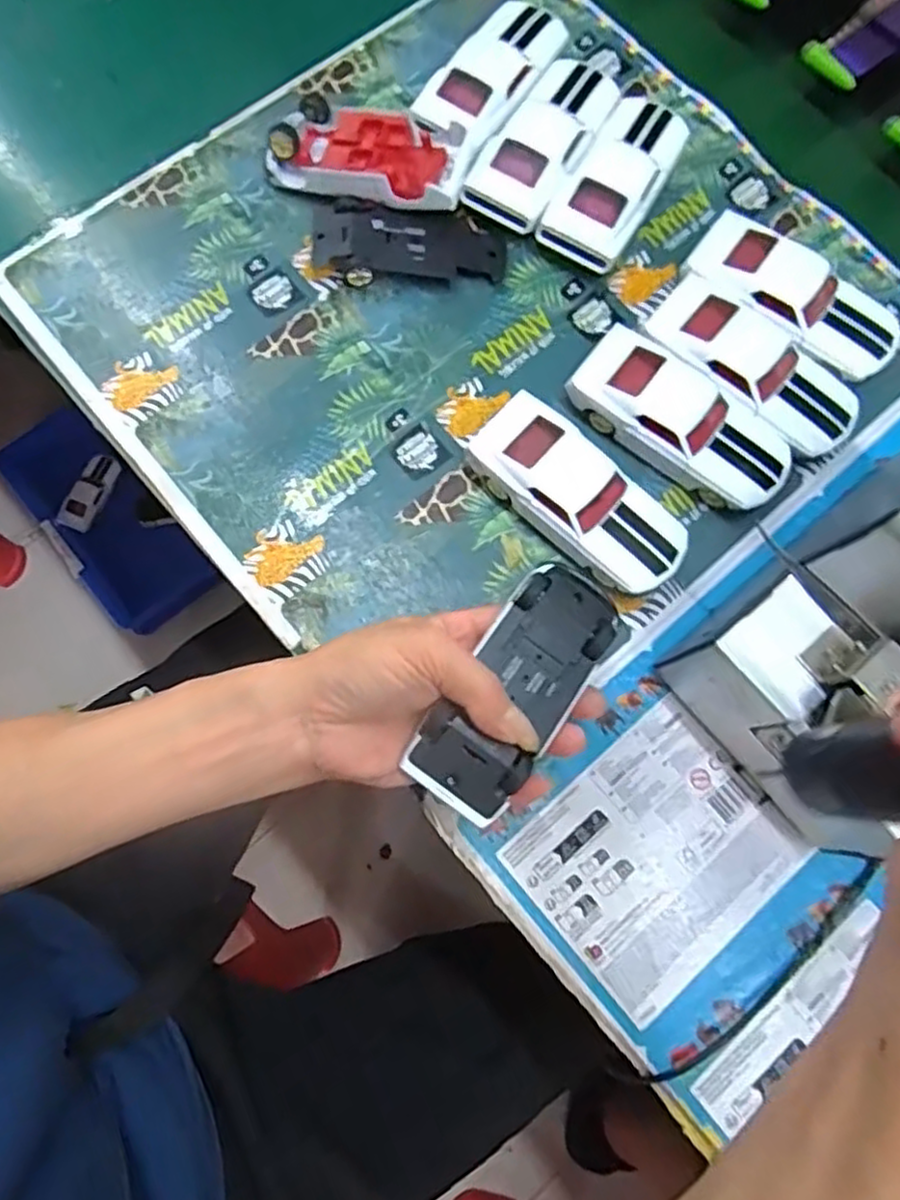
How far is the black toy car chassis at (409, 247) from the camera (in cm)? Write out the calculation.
Opposite edges: (311, 236), (506, 249)
Physical size ≈ 12.2 cm
Size in the image = √((506 − 311)² + (249 − 236)²) = 195 px
Focal length ≈ 720 px
Distance from the camera = focal length × physical size ÷ size in the image = 720 × 12.2 ÷ 195 = 45.0 cm
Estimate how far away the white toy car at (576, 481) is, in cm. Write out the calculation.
Opposite edges: (492, 416), (668, 580)
Physical size ≈ 13.5 cm
Size in the image = √((668 − 492)² + (580 − 416)²) = 241 px
Distance from the camera = focal length × physical size ÷ size in the image = 720 × 13.5 ÷ 241 = 40.3 cm
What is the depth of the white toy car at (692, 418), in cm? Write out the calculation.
Opposite edges: (585, 358), (781, 491)
Physical size ≈ 13.7 cm
Size in the image = √((781 − 585)² + (491 − 358)²) = 237 px
Distance from the camera = focal length × physical size ÷ size in the image = 720 × 13.7 ÷ 237 = 41.6 cm
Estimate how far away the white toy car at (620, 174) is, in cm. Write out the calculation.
Opposite edges: (662, 104), (566, 259)
Physical size ≈ 11.6 cm
Size in the image = √((662 − 566)² + (259 − 104)²) = 182 px
Distance from the camera = focal length × physical size ÷ size in the image = 720 × 11.6 ÷ 182 = 45.9 cm
